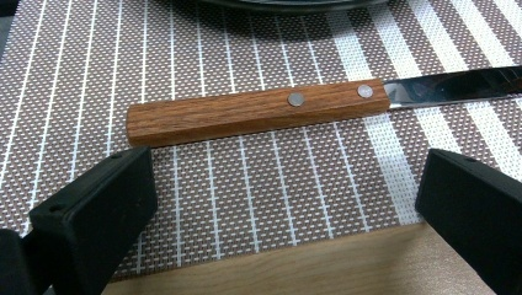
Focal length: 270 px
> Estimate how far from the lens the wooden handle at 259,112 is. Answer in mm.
That's 98 mm.
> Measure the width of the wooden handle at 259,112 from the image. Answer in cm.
Something like 1.5 cm.
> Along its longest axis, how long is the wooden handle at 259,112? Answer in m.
Somewhere around 0.097 m.
